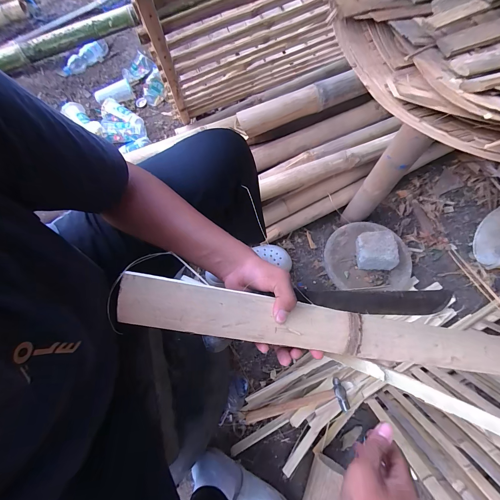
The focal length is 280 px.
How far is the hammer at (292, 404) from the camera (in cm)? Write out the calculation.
Opposite edges: (244, 415), (348, 401)
Actual span parallel to the image plane ≈ 27.9 cm
Apparent span = √((348 - 244)² + (415 - 401)²) = 105 px
Distance from the camera = focal length · actual span / apparent span = 280 · 27.9 / 105 = 74.4 cm
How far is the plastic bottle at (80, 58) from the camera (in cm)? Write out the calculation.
Opposite edges: (58, 72), (108, 45)
Actual span parallel to the image plane ≈ 24.7 cm
Apparent span = √((108 - 58)² + (72 - 45)²) = 57 px
Distance from the camera = focal length · actual span / apparent span = 280 · 24.7 / 57 = 121.3 cm
